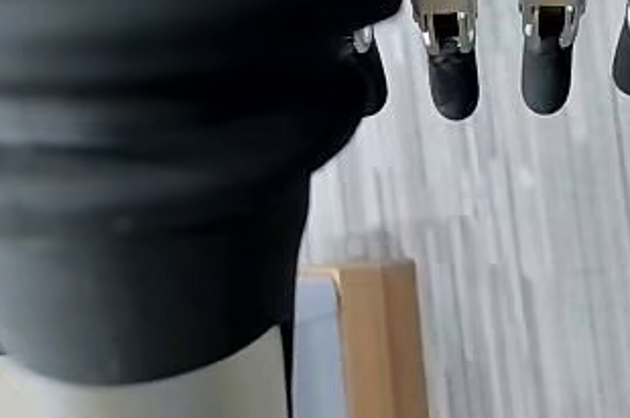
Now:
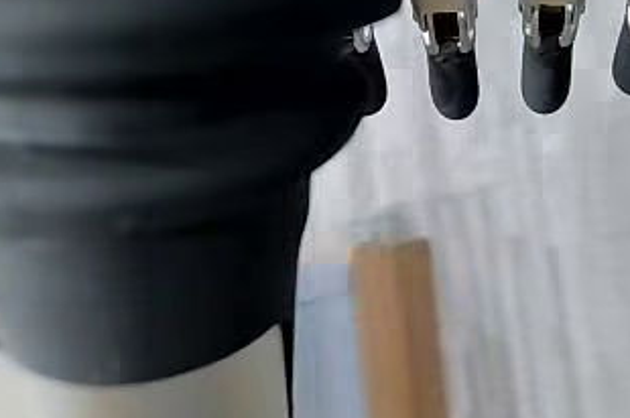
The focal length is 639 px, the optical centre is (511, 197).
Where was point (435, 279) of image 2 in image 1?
[421, 301]
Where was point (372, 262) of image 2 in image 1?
[361, 281]
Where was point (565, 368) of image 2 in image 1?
[537, 393]
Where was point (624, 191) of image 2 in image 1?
[592, 231]
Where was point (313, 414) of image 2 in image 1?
out of view
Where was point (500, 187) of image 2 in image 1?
[481, 219]
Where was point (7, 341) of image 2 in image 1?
on the gripper
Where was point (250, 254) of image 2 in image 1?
on the gripper
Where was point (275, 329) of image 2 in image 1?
on the gripper
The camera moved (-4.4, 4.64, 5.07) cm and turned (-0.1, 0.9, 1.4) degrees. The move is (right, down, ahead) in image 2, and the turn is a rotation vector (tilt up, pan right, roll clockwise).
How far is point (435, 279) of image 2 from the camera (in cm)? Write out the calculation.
Match in image 1: (421, 301)
Lens distortion: small
Corrected for the turn = (421, 301) rotated by (0.1, -0.9, -1.4) degrees = (413, 302)
Shift in y = 302 − 279 = 23 px
Pixels from centre = 302 − 197 = 105 px
Depth = (focal length × move down − pixels from centre × move ahead) / shift = (639 × 4.64 − 105 × 5.07) / 23 = (2964.96 − 532.35) / 23 = 2432.61 / 23 = 105.8 cm
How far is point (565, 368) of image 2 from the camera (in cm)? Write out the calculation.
Match in image 1: (537, 393)
Lens distortion: small
Corrected for the turn = (537, 393) rotated by (0.1, -0.9, -1.4) degrees = (532, 391)
Shift in x = 532 − 565 = -33 px
Pixels from centre = 532 − 511 = 21 px
Depth = (focal length × move right − pixels from centre × move ahead) / shift = (639 × (-4.4) − 21 × 5.07) / (-33) = (-2811.6 − 106.47) / (-33) = -2918.07 / (-33) = 88.4 cm
